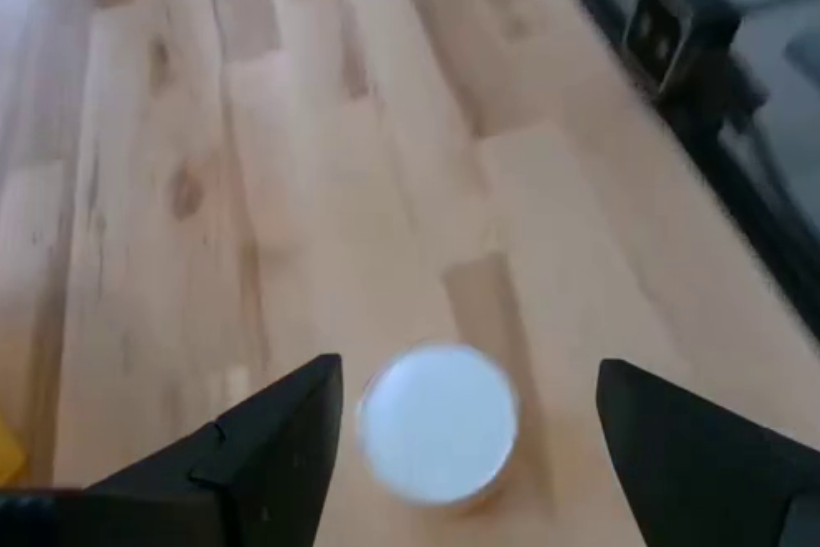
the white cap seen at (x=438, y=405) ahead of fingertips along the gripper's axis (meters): 0.033
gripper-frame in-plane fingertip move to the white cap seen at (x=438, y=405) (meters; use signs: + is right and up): -0.008, -0.025
